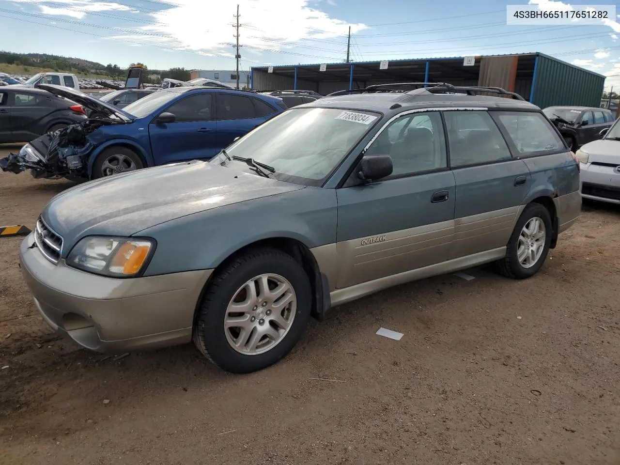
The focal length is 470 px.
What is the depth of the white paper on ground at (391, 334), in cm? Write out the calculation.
Edges: (377, 330), (401, 337)
Actual span ~ 18.8 cm
Apparent span = sqrt((401 - 377)**2 + (337 - 330)**2) = 25 px
Depth = focal length * actual span / apparent span = 470 * 18.8 / 25 = 353.4 cm
